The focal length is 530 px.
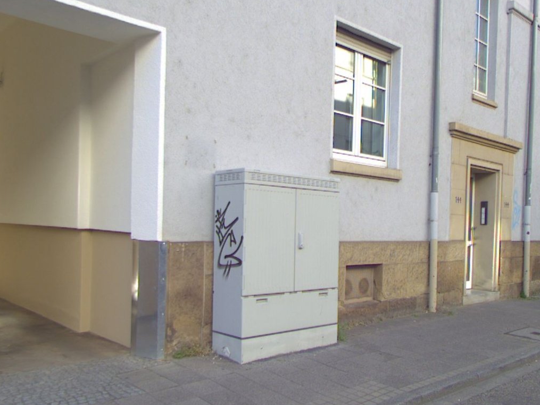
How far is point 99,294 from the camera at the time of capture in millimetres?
6252

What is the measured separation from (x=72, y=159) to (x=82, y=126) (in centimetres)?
42

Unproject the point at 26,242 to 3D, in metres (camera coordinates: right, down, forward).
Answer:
(-3.58, 0.57, 7.91)

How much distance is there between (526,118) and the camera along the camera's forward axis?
10663 millimetres

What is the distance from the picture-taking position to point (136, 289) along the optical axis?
5.29m

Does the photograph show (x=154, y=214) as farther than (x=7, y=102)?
No

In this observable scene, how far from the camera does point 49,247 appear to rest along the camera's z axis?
717cm

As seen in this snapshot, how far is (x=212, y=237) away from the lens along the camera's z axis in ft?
18.2

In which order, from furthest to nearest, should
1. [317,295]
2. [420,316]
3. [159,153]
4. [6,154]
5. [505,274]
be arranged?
[505,274] > [6,154] > [420,316] > [317,295] > [159,153]

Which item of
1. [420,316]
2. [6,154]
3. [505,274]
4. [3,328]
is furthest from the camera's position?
[505,274]

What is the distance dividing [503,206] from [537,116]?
2367mm

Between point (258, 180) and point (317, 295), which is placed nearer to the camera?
point (258, 180)

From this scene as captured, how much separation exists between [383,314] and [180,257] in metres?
3.45

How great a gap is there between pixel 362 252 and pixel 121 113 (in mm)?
3505

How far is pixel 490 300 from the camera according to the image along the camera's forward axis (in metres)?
9.24

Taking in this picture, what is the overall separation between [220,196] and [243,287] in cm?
96

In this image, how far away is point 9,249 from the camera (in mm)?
8501

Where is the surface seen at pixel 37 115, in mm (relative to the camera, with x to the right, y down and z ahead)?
(-3166, -1140, 7402)

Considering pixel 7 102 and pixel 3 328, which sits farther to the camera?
pixel 7 102

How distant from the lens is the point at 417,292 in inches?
315

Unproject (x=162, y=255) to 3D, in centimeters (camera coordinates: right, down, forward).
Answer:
(-103, 49, 509)

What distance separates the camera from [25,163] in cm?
776

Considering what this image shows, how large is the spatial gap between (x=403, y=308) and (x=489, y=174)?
12.3 ft
